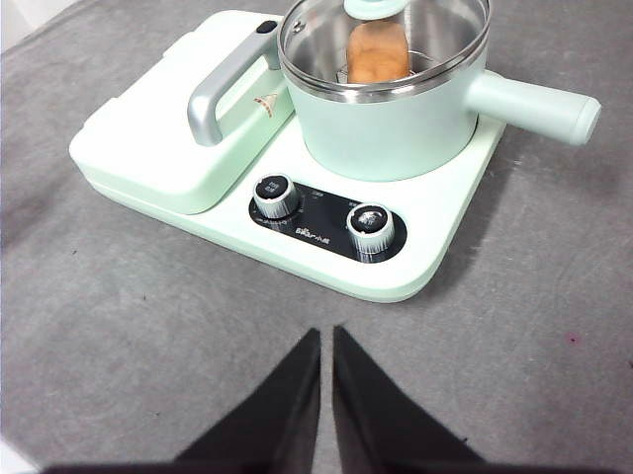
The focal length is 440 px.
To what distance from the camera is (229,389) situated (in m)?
0.337

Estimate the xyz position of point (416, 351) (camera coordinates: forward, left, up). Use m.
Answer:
(0.329, -0.068, -0.085)

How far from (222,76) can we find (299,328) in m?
0.213

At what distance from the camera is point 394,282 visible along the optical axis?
30.4 cm

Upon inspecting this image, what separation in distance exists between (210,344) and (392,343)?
14.6 cm

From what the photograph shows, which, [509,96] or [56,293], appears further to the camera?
[56,293]

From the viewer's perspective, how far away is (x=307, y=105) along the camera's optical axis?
1.093 feet

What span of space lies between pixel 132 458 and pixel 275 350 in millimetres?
124

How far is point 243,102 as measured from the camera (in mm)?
392

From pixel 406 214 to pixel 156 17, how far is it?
0.634 m

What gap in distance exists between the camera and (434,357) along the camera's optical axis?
323mm

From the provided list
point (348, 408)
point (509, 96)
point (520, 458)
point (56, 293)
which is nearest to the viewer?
point (348, 408)

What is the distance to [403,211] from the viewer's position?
0.339m

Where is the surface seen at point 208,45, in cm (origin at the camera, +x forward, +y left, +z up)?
(47.0, 12.2, 19.9)

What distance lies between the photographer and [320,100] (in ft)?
1.035

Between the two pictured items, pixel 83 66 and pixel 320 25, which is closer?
pixel 320 25

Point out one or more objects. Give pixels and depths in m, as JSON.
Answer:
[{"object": "silver handle", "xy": [223, 91], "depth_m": 0.360}, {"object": "lid", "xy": [435, 30], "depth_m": 0.371}, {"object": "orange-brown potato", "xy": [378, 51], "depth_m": 0.325}, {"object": "small steamer", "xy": [391, 113], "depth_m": 0.304}]

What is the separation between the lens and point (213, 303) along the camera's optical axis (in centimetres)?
38.5
